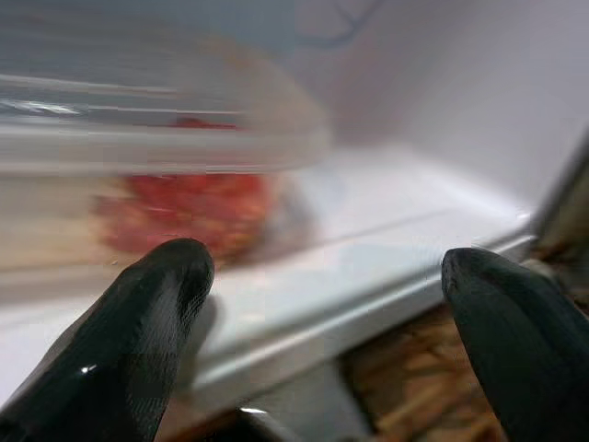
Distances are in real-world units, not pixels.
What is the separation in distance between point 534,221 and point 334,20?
0.705ft

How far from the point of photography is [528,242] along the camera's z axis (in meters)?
0.251

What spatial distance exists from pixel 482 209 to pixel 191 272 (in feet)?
0.726

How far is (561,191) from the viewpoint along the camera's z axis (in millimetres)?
234

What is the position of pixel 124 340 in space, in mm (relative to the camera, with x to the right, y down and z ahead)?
(-28, 19, 59)

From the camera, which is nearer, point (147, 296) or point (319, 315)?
point (147, 296)

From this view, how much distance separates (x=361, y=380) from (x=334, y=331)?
1.56 inches

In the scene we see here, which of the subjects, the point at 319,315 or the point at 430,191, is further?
the point at 430,191

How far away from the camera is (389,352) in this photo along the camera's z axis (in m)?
0.189

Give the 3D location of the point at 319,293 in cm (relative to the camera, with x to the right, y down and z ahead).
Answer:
(0.9, 2.9, 15.5)

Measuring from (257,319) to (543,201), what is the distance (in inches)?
8.33

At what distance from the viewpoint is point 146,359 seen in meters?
0.065

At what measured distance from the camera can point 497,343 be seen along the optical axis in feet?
0.252

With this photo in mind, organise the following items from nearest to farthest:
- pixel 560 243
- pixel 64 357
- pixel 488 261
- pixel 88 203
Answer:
pixel 64 357, pixel 488 261, pixel 88 203, pixel 560 243

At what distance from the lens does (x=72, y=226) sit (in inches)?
5.00

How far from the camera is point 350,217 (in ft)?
0.708

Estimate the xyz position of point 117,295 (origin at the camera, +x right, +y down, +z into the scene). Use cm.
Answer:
(-3.3, 1.3, 6.8)

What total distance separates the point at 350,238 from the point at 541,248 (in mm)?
152

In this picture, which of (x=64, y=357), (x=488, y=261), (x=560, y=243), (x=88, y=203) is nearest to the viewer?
(x=64, y=357)

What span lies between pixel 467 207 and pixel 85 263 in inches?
8.78

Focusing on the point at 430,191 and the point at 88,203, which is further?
the point at 430,191

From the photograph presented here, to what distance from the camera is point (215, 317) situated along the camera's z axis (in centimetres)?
12.8

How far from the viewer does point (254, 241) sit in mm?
175
